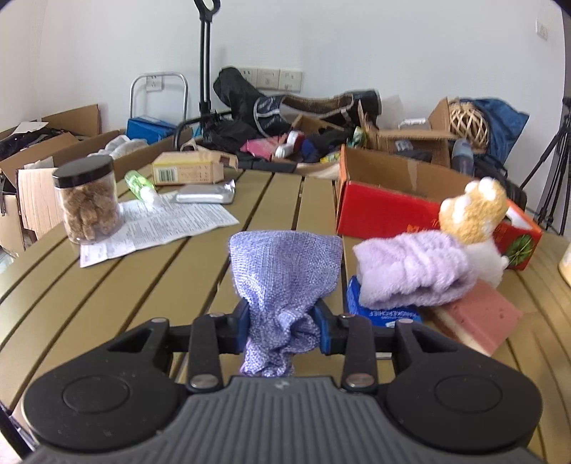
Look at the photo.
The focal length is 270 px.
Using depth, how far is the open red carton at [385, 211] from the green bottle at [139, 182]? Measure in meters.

approximately 0.36 metres

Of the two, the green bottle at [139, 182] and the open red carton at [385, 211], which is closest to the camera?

the open red carton

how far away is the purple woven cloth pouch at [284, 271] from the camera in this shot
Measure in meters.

approximately 0.14 metres

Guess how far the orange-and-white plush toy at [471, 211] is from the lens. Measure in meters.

approximately 0.23 metres

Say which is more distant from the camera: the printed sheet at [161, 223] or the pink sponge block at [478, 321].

the printed sheet

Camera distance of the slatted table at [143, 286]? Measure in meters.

approximately 0.23 metres

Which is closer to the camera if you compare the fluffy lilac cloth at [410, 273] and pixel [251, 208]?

the fluffy lilac cloth at [410, 273]

